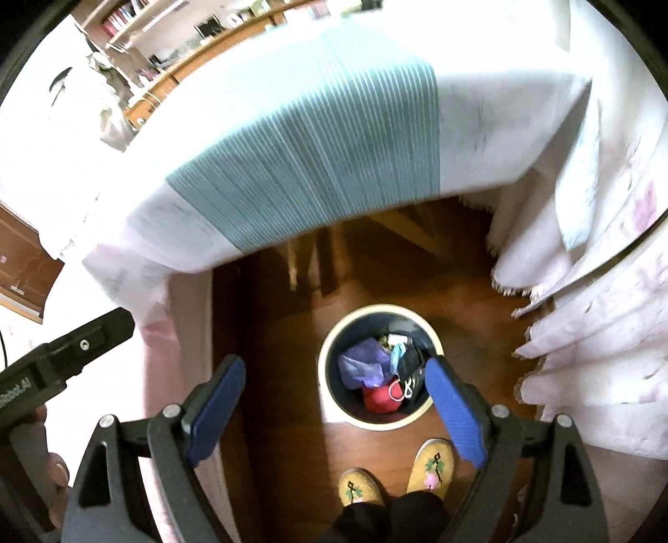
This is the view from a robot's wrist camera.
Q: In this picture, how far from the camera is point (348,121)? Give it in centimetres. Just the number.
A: 15.1
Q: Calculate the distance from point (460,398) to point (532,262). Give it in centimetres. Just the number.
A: 46.2
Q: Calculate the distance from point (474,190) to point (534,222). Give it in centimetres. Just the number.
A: 20.4
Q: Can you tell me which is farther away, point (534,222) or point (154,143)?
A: point (534,222)
